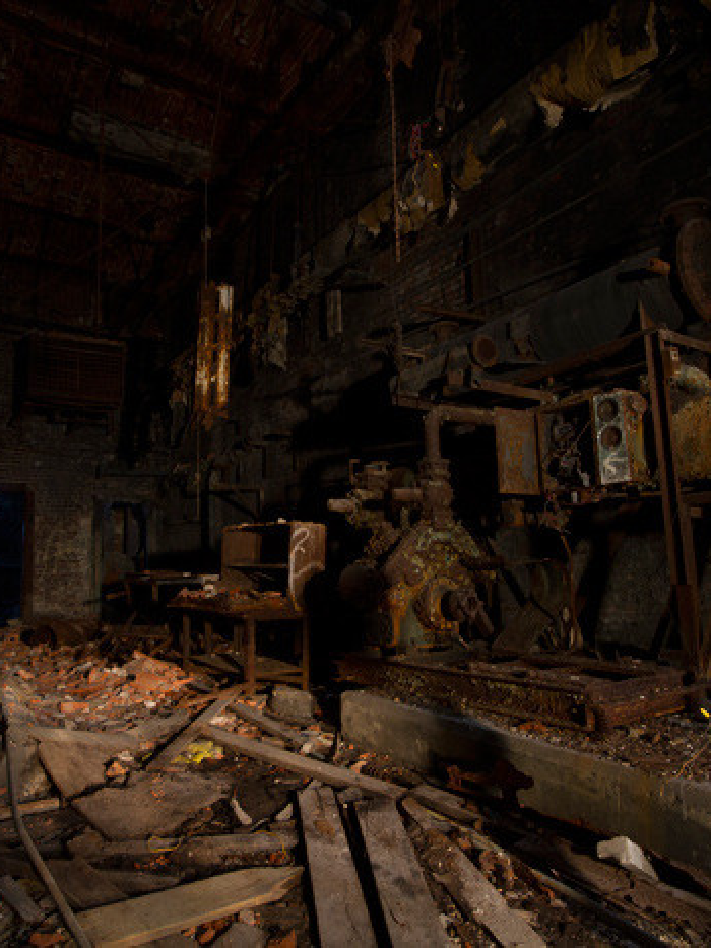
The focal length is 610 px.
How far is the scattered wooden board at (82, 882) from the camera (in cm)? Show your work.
Opposite edges: (46, 860), (127, 897)
Real span ≈ 43.3 cm
Span in pixels = √((127 − 46)² + (897 − 860)²) = 89 px
Distance from the camera = focal length × real span / span in pixels = 610 × 43.3 / 89 = 296.8 cm
